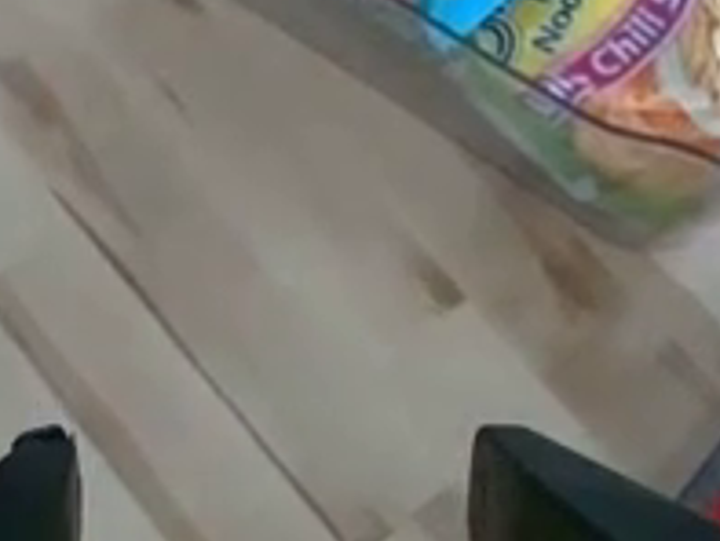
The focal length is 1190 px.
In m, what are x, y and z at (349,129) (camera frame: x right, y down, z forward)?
(-0.006, -0.050, 0.431)

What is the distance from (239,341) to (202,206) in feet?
0.167

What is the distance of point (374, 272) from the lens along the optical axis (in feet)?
1.372

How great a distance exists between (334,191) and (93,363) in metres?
0.104

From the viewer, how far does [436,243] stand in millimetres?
422

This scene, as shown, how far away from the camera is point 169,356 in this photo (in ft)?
1.329

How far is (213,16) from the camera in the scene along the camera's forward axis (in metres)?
0.440

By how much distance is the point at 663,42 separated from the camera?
15.65 inches

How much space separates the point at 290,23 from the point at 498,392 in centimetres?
15.3

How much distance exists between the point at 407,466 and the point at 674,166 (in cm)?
12.7

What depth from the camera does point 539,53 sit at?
397mm

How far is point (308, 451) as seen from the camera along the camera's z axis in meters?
0.400

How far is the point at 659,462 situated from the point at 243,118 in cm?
18.4

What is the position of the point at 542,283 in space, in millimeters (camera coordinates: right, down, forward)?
(60, 5, 421)

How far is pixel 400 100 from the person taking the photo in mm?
435

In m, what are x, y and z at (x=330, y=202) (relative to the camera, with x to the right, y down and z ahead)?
(-0.012, -0.024, 0.424)

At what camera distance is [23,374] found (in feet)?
1.311

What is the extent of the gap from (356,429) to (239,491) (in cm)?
4.4
